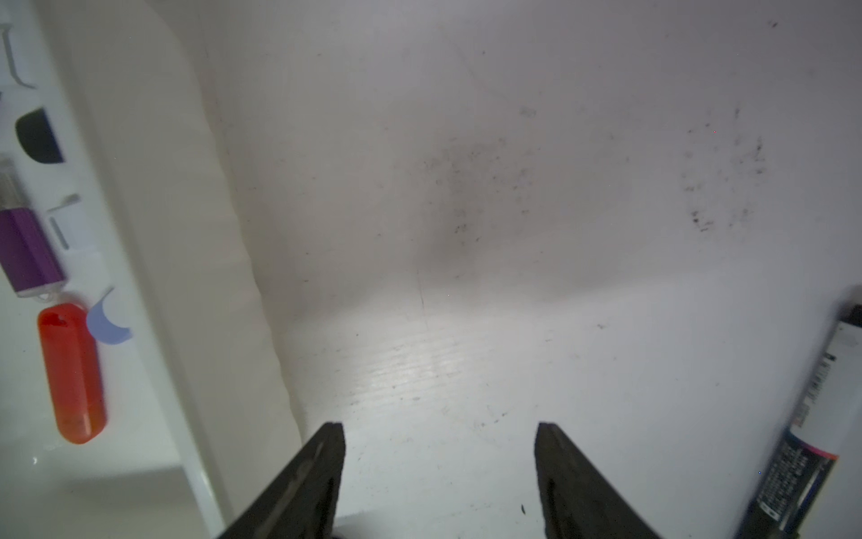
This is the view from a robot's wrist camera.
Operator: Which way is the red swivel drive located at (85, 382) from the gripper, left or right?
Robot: left
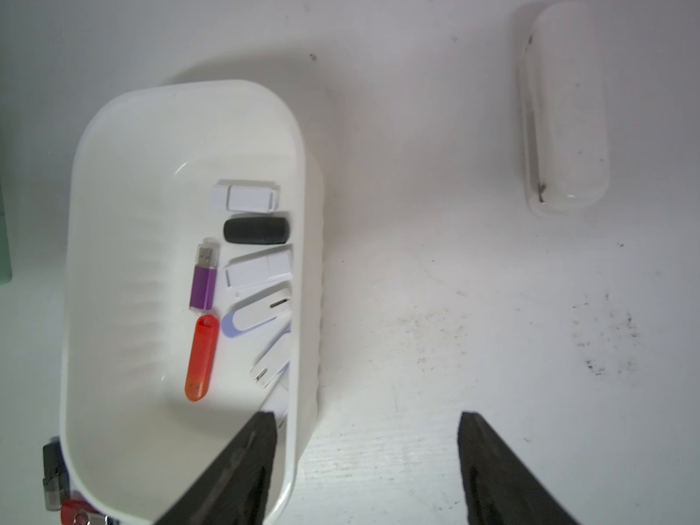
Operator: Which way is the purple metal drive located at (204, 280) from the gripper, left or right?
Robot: left
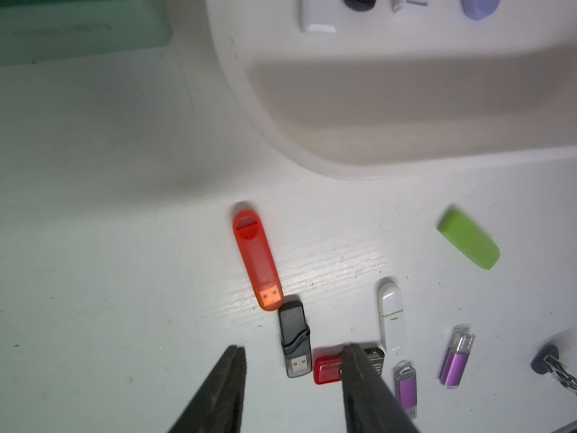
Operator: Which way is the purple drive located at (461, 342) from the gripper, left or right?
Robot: right
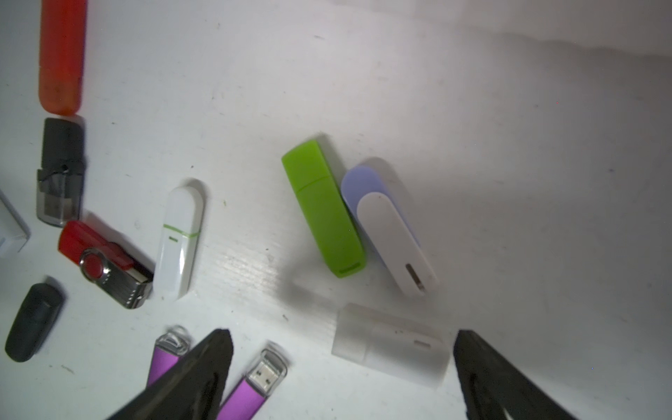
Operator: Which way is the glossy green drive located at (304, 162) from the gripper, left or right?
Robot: left
